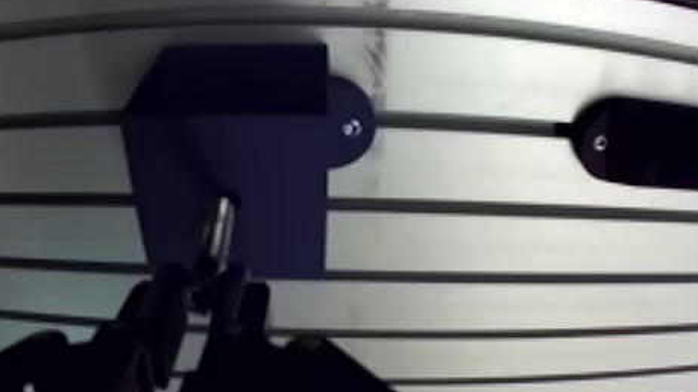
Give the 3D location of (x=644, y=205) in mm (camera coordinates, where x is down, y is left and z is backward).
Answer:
(4, -172, -307)

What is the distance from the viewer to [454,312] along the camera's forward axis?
352 millimetres

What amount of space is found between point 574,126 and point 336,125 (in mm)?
121

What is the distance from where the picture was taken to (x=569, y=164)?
11.48 inches

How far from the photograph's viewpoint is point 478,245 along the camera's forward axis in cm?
32.1

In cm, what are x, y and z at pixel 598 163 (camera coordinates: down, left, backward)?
(-1.8, -12.8, -27.8)

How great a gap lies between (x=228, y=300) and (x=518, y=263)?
22.1 centimetres

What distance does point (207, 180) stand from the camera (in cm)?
20.9

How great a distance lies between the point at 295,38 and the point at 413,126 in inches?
2.82

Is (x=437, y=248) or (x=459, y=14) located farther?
(x=437, y=248)

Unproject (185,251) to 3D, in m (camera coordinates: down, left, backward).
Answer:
(0.022, 0.065, -0.227)

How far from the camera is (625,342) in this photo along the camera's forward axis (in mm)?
377

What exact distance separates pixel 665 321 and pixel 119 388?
380 mm

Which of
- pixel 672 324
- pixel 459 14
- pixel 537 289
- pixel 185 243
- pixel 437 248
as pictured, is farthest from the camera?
pixel 672 324

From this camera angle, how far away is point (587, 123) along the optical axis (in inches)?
10.61

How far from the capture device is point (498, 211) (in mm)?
312

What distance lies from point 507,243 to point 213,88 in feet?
0.623

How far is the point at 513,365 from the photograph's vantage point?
38.5 centimetres

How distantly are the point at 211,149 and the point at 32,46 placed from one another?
124 millimetres

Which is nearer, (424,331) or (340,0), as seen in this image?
(340,0)

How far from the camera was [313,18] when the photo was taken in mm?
249

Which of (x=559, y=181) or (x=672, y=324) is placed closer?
(x=559, y=181)

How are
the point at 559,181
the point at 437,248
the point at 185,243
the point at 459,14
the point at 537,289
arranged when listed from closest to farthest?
the point at 185,243 < the point at 459,14 < the point at 559,181 < the point at 437,248 < the point at 537,289
